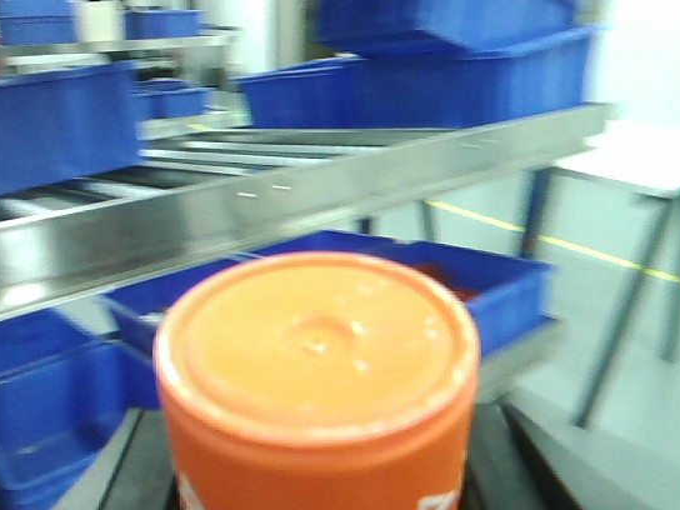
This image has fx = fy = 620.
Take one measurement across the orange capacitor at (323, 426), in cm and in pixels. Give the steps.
Physical size ~ 4.2 cm
Edge pixels: (166, 426), (470, 426)
Apparent size = 470 - 166 = 304 px
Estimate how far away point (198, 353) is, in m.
0.086
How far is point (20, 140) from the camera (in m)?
0.952
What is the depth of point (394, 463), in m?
0.077
